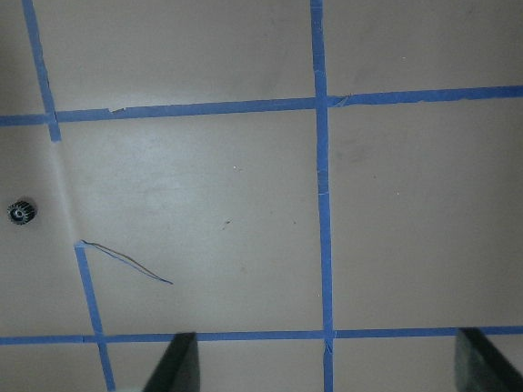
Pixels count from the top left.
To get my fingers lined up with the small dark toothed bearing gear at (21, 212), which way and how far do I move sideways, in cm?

left by 27.6 cm

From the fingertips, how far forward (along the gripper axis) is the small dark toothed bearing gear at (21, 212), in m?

0.250 m

